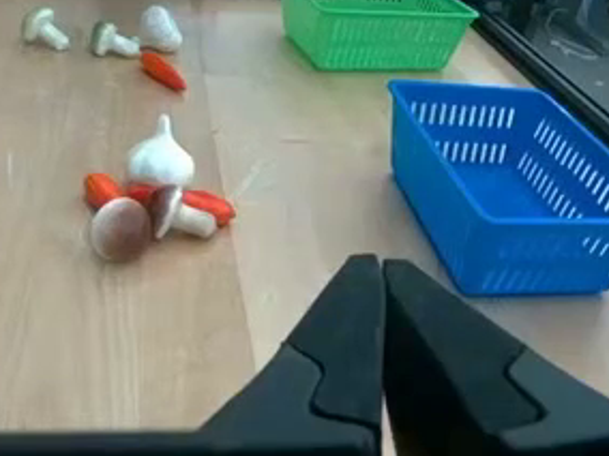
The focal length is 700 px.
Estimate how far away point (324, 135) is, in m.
0.482
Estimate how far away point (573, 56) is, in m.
3.395
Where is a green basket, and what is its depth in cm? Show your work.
Position in the image: (369, 22)
Endpoints: (284, 19), (472, 19)
Size in pixels = 472 - 284 = 188 px
True size ≈ 16.1 cm
Depth = focal length · true size / size in pixels = 700 · 16.1 / 188 = 59.9 cm
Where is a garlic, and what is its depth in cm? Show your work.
Position in the image: (161, 165)
Endpoints: (127, 175), (179, 147)
Size in pixels = √((179 - 127)² + (175 - 147)²) = 59 px
True size ≈ 3.3 cm
Depth = focal length · true size / size in pixels = 700 · 3.3 / 59 = 39.2 cm
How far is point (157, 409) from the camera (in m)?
0.265
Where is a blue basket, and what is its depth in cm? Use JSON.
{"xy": [513, 238], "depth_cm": 32.2}
